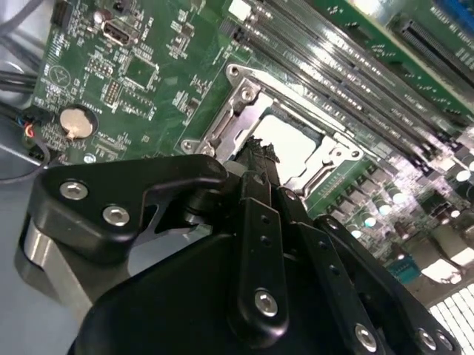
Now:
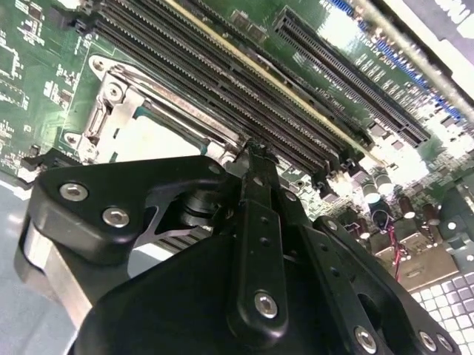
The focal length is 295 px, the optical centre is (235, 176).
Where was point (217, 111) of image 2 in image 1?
[333, 106]
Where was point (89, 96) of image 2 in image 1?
[215, 102]
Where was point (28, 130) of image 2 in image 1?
[145, 141]
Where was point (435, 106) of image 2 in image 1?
out of view
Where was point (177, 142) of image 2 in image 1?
[296, 137]
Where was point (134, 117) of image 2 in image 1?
[260, 117]
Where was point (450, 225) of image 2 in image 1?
out of view
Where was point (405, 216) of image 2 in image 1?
out of view
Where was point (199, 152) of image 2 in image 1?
[314, 146]
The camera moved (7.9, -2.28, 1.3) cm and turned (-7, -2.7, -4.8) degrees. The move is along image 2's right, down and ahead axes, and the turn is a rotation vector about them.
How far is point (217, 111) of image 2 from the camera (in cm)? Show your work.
In image 1: (333, 106)
Lens distortion: small
With the camera's turn undone = (333, 106) rotated by (7, 2.7, 4.8) degrees = (360, 75)
Disparity in x = 360 - 217 = 143 px
Pixels from centre = 360 - 235 = 125 px
Depth = (focal length × move right - pixels from centre × move ahead) / disparity = (295 × 7.9 - 125 × 1.3) / 143 = (2330.5 - 162.5) / 143 = 2168 / 143 = 15.2 cm
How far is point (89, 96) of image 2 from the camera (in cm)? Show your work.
In image 1: (215, 102)
Lens distortion: small
With the camera's turn undone = (215, 102) rotated by (7, 2.7, 4.8) degrees = (236, 62)
Disparity in x = 236 - 89 = 147 px
Pixels from centre = 236 - 235 = 1 px
Depth = (focal length × move right - pixels from centre × move ahead) / disparity = (295 × 7.9 - 1 × 1.3) / 147 = (2330.5 - 1.3) / 147 = 2329.2 / 147 = 15.8 cm
